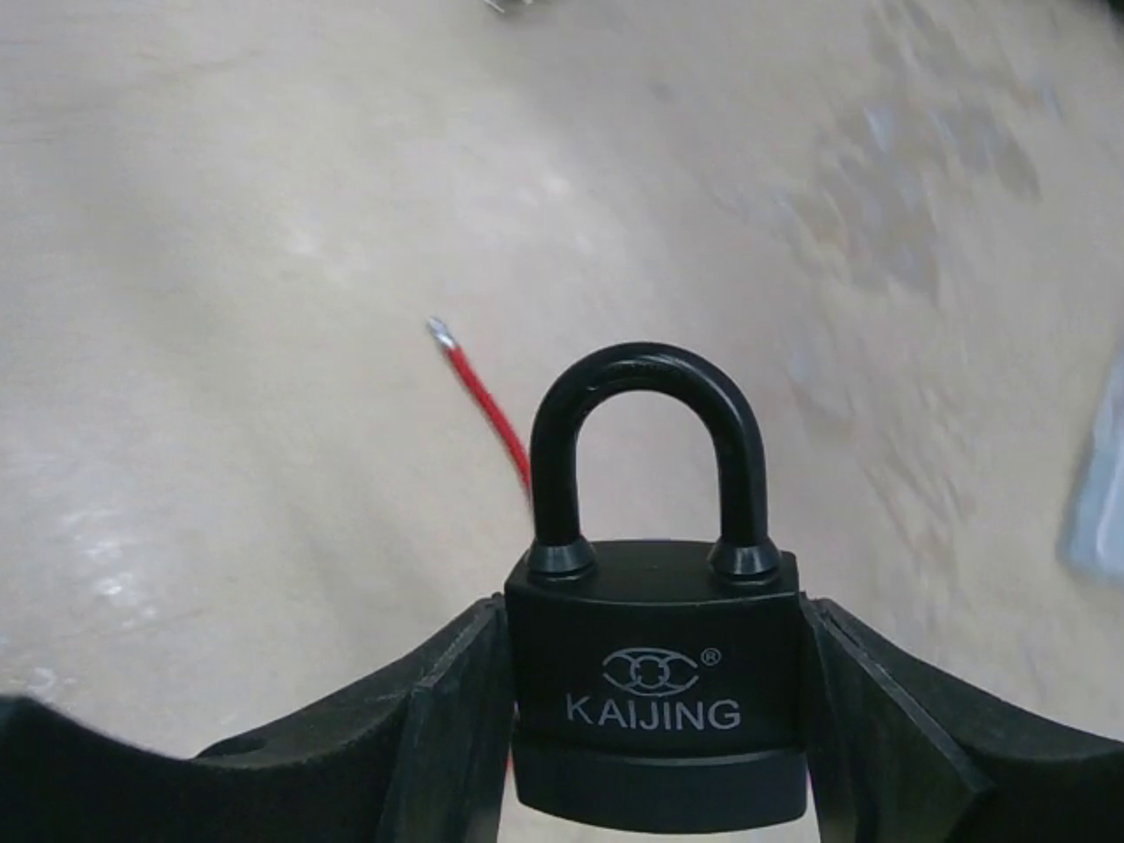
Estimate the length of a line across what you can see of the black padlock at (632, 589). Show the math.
True span ≈ 5.0 cm
Opposite edges: (506, 595), (799, 582)
Span in the image = √((799 - 506)² + (595 - 582)²) = 293 px
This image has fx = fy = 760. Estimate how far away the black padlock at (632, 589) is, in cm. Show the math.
Depth = focal length × true span / span in the image = 760 × 5.0 / 293 = 13.0 cm
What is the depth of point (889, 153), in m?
0.371
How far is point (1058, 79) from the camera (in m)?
0.404
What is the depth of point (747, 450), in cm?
13.1
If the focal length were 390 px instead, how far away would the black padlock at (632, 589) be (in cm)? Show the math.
Depth = focal length × true span / span in the image = 390 × 5.0 / 293 = 6.7 cm
